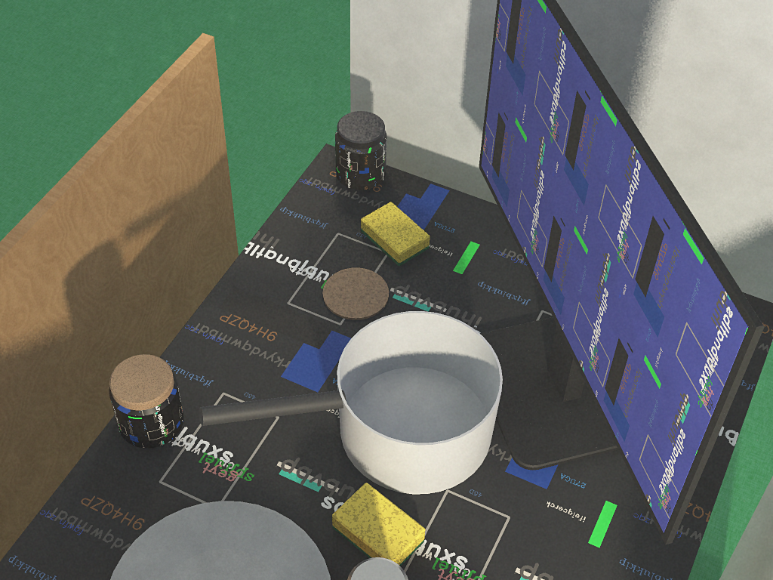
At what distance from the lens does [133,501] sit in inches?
56.16

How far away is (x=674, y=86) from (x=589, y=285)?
42.6 centimetres

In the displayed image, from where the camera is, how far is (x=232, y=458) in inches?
57.85

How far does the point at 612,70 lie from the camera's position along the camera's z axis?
1.631 metres

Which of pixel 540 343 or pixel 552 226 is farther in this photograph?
pixel 540 343

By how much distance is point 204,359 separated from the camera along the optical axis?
1568 mm

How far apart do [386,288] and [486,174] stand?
0.213m

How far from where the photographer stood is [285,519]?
1.392 metres

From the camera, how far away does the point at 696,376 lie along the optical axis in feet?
3.621

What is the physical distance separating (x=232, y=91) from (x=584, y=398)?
78.29 inches

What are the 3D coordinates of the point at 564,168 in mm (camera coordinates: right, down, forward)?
(200, -137, 1321)

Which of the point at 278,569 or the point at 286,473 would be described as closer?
the point at 278,569

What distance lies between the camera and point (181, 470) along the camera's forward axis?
1456 millimetres

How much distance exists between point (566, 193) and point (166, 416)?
0.553 m

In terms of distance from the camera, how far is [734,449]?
253.0 cm

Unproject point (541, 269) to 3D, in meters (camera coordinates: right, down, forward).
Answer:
(0.194, -0.025, 1.467)

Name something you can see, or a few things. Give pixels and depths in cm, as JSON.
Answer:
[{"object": "coaster", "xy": [355, 294], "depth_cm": 164.2}, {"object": "pot", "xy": [404, 401], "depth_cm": 152.6}]

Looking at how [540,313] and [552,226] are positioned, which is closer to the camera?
[552,226]
